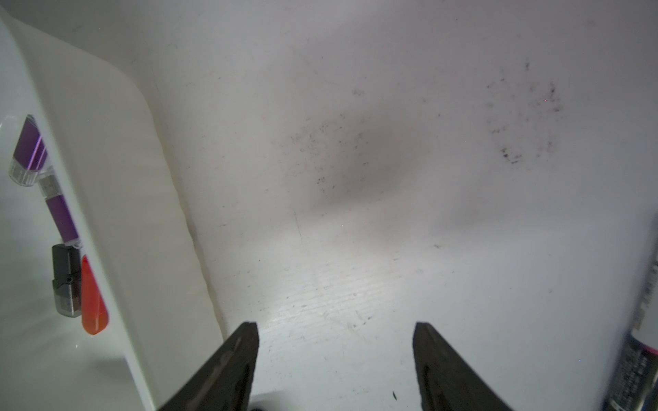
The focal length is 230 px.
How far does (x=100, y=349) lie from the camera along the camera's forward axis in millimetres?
188

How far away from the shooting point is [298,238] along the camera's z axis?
0.488 feet

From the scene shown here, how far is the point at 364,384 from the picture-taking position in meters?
0.159

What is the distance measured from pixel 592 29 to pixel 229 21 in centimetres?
18.7

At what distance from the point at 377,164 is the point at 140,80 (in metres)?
0.157

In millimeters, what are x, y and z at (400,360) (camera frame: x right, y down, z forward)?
(48, 96, 152)

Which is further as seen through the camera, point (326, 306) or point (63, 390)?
point (63, 390)

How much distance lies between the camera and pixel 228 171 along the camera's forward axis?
148mm

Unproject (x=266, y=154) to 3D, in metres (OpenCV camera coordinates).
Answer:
(-0.038, -0.029, 0.143)

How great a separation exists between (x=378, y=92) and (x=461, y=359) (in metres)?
0.118

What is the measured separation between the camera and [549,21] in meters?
0.112

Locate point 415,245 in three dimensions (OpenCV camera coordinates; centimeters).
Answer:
(5.3, 2.3, 13.9)

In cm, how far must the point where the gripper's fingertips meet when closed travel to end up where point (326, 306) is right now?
6.0

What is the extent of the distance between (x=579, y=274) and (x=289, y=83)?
19.3 cm

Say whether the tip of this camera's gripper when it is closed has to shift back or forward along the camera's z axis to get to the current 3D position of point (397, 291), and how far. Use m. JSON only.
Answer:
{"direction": "forward", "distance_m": 0.050}

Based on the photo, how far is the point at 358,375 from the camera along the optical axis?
15.8 cm

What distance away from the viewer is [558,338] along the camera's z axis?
0.135 meters

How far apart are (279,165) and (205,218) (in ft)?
0.204

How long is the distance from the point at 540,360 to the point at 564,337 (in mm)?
19

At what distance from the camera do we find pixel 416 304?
0.474ft

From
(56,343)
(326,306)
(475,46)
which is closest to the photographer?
(475,46)

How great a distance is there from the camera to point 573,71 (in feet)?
0.374

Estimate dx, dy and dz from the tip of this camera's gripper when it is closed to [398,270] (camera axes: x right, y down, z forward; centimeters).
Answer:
(4.3, -1.3, 4.7)

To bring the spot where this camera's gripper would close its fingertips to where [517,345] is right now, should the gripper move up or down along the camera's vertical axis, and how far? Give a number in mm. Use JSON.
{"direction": "down", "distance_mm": 29}

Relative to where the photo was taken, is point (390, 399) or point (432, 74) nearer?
point (432, 74)

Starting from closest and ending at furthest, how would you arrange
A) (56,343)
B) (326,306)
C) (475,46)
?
(475,46), (326,306), (56,343)

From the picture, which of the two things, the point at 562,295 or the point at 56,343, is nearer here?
the point at 562,295
